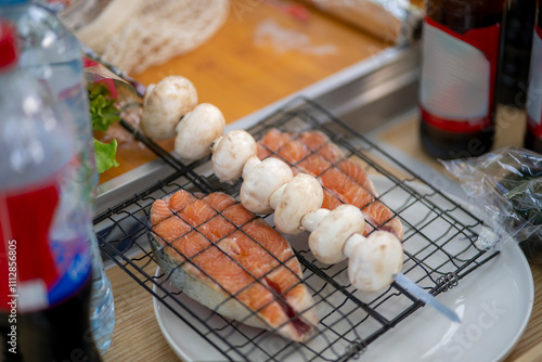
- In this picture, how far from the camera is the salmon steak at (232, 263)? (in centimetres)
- 73.3 cm
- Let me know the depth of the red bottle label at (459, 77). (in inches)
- 33.6 in
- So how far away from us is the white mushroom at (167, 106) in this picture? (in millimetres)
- 831 mm
